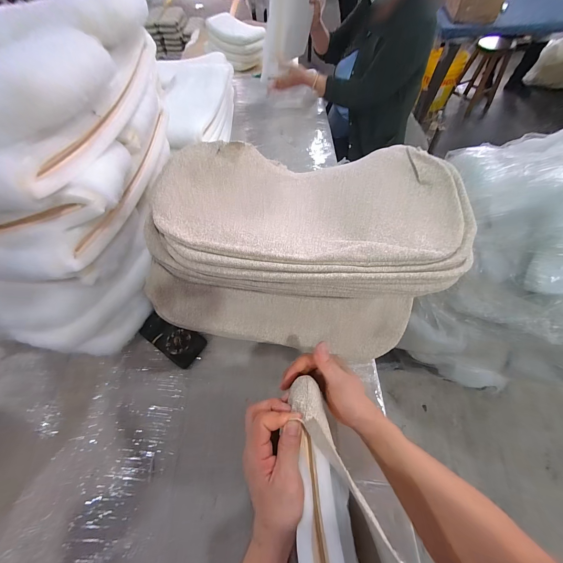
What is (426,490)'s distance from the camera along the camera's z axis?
31.2cm

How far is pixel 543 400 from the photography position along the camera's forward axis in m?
1.121

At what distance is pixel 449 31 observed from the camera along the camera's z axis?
142.0cm

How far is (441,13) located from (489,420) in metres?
2.051

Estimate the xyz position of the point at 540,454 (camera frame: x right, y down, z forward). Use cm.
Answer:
(108.0, 71.9, 106.8)

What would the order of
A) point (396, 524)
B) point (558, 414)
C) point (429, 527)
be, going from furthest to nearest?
point (558, 414), point (396, 524), point (429, 527)

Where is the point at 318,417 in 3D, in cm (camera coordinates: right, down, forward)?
(4.7, 17.5, 33.1)

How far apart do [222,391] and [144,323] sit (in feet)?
0.843

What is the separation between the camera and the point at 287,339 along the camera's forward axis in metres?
0.469

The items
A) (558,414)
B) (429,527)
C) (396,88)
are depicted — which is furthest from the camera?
(558,414)

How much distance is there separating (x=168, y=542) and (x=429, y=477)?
1.484 feet

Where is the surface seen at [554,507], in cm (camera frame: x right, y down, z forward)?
(107.1, 88.7, 100.8)

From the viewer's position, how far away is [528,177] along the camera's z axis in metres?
0.771

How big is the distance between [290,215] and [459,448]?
1332 millimetres

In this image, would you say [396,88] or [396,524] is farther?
[396,88]

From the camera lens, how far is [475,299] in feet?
3.026

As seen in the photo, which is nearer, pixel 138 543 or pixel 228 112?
pixel 138 543

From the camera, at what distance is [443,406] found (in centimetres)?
117.4

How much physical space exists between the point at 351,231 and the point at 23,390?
0.802 meters

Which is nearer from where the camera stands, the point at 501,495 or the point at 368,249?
the point at 368,249

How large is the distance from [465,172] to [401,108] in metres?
0.413

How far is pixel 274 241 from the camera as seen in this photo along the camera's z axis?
35.7 centimetres

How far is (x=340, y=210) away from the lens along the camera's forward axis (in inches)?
16.02
